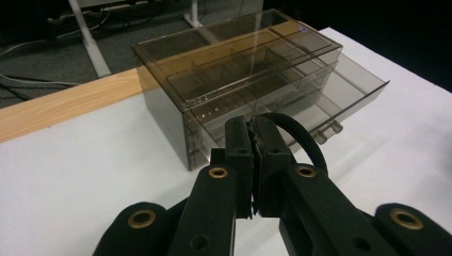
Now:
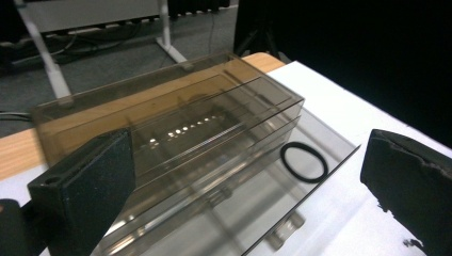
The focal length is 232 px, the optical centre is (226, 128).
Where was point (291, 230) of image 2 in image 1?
[332, 133]
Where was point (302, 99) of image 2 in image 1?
[340, 46]
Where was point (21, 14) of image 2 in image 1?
out of view
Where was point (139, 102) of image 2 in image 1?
[202, 49]
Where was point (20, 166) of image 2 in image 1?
[105, 103]
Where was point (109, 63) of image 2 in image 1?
[140, 38]
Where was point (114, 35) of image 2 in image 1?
[144, 12]
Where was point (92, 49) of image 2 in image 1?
[124, 25]
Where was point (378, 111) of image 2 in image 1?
[408, 72]
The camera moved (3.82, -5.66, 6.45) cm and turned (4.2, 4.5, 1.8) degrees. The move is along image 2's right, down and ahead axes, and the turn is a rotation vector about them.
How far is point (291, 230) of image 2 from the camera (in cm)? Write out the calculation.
In image 1: (332, 133)
Lens distortion: small
Corrected for the turn = (332, 133) rotated by (-4.2, -4.5, -1.8) degrees = (311, 147)
Shift in y = 147 - 230 = -83 px
Pixels from centre = 147 - 128 = 19 px
Depth = (focal length * move down - pixels from centre * move ahead) / shift = (232 * (-5.66) - 19 * 6.45) / (-83) = (-1313.12 - 122.55) / (-83) = -1435.67 / (-83) = 17.3 cm
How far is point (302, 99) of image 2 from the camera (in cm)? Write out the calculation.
In image 1: (340, 46)
Lens distortion: small
Corrected for the turn = (340, 46) rotated by (-4.2, -4.5, -1.8) degrees = (314, 64)
Shift in y = 64 - 99 = -35 px
Pixels from centre = 64 - 128 = -64 px
Depth = (focal length * move down - pixels from centre * move ahead) / shift = (232 * (-5.66) - (-64) * 6.45) / (-35) = (-1313.12 - (-412.8)) / (-35) = -900.32 / (-35) = 25.7 cm
